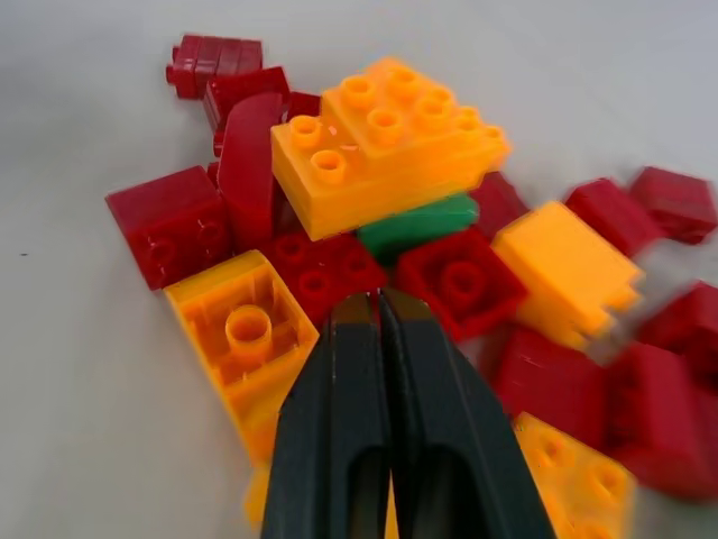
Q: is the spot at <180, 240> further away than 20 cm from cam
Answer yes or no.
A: no
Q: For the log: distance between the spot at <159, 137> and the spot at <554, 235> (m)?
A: 0.15
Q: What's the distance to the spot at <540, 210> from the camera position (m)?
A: 0.14
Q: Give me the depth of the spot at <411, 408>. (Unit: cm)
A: 6
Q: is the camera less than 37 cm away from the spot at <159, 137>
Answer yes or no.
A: yes
